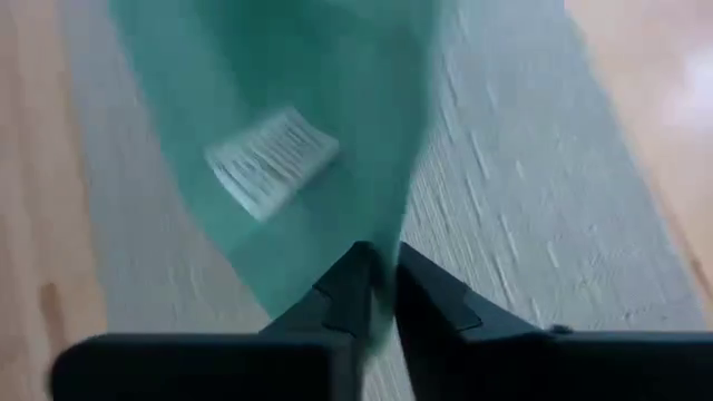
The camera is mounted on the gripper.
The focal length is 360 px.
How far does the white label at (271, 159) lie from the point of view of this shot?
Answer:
236 millimeters
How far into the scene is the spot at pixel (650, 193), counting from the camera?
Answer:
219 millimeters
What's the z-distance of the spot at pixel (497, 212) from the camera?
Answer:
227 millimeters
